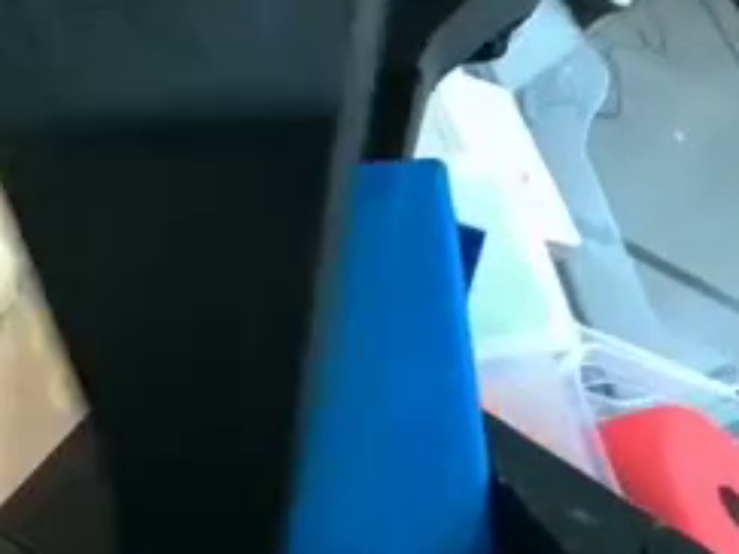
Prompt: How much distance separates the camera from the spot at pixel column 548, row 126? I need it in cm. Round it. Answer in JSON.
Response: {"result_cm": 52}

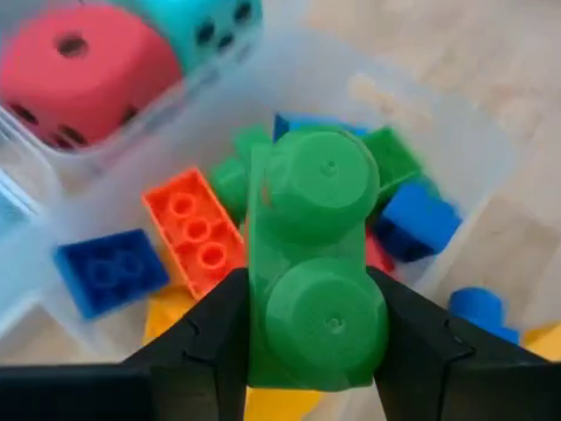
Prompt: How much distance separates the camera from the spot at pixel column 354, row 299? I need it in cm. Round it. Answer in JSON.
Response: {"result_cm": 8}

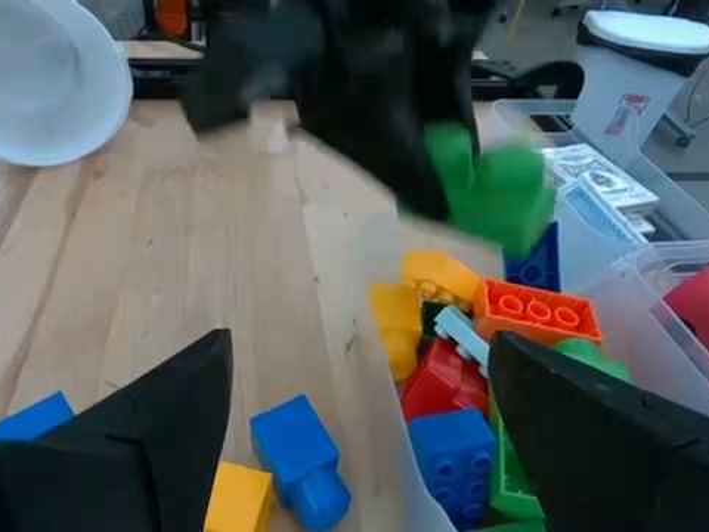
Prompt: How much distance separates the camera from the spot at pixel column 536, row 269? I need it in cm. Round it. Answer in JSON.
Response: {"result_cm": 30}

